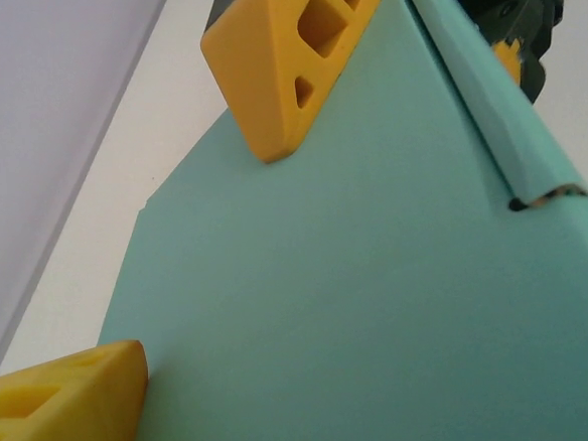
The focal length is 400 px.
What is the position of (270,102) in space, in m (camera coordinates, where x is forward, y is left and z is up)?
(0.082, 0.005, 0.024)

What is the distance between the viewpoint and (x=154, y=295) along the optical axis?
0.110m

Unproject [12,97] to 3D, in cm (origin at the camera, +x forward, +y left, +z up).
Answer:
(46.2, 33.0, 14.4)

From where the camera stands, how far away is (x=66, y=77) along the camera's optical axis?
0.515m

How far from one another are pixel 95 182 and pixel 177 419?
49.2 cm

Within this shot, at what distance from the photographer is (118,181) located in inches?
19.14

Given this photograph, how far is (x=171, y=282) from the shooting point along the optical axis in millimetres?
106

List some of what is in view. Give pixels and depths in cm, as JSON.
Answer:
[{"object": "card", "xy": [365, 276], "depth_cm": 6.4}]

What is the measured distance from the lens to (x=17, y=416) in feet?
0.232

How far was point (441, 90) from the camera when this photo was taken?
0.067 meters

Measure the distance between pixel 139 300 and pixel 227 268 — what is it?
0.040m

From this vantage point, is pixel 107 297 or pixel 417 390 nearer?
pixel 417 390

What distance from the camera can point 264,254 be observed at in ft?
0.275

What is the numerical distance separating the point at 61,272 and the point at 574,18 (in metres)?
0.580

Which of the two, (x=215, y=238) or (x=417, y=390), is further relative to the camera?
(x=215, y=238)

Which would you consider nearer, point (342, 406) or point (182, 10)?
point (342, 406)

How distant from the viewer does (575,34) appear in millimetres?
330
